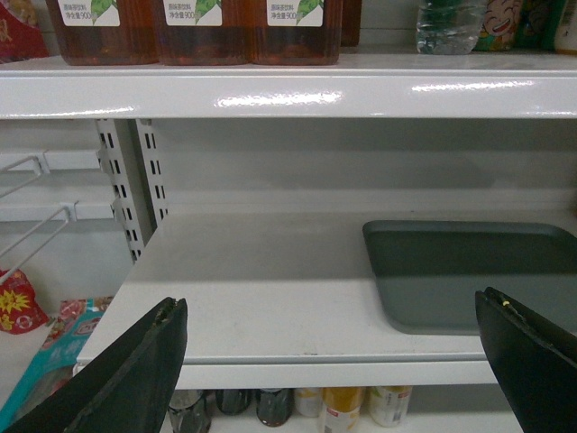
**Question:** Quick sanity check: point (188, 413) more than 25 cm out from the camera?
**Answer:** yes

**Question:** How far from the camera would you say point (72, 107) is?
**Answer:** 22.7 cm

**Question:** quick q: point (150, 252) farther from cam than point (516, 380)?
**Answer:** yes

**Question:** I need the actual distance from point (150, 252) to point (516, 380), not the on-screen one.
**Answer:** 55.1 cm

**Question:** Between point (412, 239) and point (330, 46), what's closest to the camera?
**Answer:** point (330, 46)

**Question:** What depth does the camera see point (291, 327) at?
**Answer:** 42.7 cm

